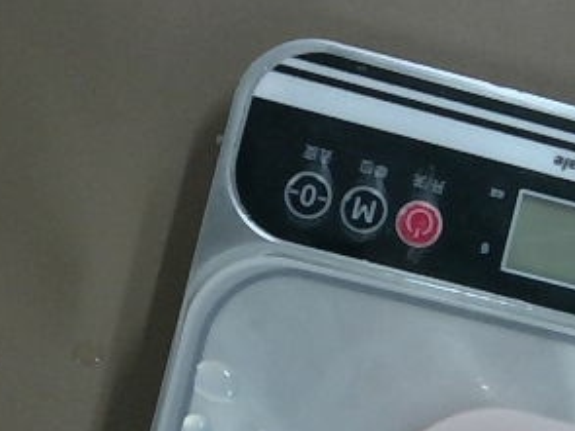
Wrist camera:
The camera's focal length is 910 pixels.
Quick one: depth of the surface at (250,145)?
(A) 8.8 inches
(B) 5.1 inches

(A)

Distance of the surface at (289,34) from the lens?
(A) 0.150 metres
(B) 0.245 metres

(B)

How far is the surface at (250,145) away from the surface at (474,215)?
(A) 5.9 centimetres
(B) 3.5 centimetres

(A)

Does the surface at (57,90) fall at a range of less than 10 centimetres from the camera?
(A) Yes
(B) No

(B)

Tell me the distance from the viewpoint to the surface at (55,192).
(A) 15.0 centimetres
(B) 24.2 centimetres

(B)

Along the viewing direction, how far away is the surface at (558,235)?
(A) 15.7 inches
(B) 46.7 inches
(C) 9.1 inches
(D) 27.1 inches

(C)

